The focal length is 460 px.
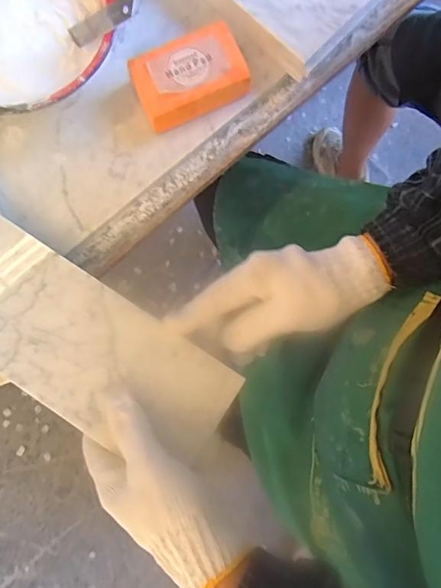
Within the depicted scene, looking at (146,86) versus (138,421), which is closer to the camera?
(138,421)

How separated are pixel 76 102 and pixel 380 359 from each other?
33.4 cm

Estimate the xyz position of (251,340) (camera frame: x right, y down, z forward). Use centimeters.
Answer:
(2.4, 3.6, 36.0)

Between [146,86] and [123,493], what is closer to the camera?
[123,493]

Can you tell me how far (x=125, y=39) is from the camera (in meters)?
0.41

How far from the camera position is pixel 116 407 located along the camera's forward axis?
0.34 metres

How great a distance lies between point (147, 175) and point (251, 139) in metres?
0.10

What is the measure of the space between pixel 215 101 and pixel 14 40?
0.563ft

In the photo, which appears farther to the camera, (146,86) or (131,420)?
(146,86)

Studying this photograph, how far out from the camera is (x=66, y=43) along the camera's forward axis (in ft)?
1.24

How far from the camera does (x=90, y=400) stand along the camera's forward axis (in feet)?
1.16

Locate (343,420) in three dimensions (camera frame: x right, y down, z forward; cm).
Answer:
(9.5, 9.8, 36.3)

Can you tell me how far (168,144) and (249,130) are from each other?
7.9 centimetres

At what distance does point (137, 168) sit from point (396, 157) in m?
1.06

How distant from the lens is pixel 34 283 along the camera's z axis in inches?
14.12

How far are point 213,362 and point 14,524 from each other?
1.01 metres

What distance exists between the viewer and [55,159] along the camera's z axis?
1.283ft

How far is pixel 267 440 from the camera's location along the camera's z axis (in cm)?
50.0

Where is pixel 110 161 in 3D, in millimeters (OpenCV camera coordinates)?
(-97, -116, 393)

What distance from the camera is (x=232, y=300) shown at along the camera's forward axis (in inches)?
13.91

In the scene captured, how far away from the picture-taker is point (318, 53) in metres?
0.39
